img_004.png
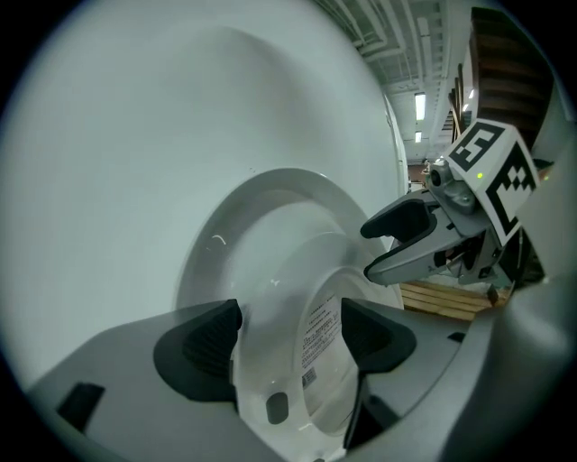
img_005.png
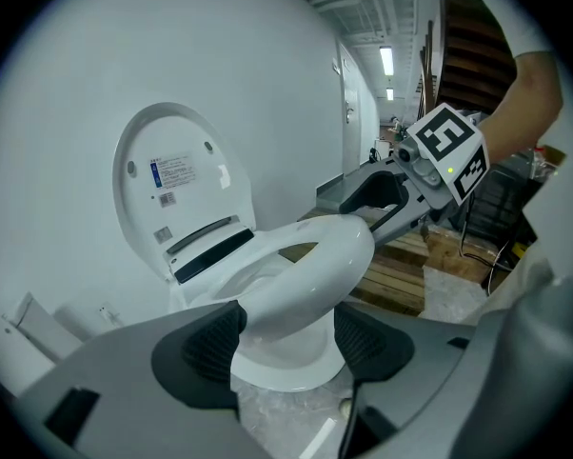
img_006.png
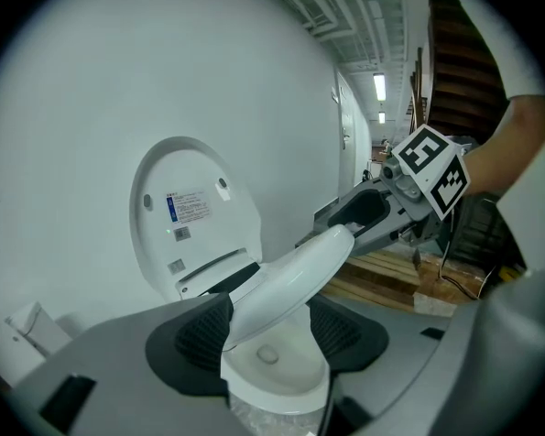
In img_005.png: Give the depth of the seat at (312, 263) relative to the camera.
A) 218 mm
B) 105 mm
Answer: B
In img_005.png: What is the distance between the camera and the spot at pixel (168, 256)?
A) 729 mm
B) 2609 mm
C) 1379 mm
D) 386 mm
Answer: D
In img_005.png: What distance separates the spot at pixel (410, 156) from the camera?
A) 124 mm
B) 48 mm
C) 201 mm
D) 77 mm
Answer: A
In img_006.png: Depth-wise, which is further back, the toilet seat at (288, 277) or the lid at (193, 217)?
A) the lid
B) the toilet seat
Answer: A
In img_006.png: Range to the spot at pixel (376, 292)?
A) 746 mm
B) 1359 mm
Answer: A
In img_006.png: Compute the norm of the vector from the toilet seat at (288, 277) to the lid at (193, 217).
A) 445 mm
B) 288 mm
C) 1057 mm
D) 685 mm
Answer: A
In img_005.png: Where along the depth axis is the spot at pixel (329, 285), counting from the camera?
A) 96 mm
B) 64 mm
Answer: A
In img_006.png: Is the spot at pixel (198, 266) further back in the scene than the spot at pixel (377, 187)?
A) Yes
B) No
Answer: A
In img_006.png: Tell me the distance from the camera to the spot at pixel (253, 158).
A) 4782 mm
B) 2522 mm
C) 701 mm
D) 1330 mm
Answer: C
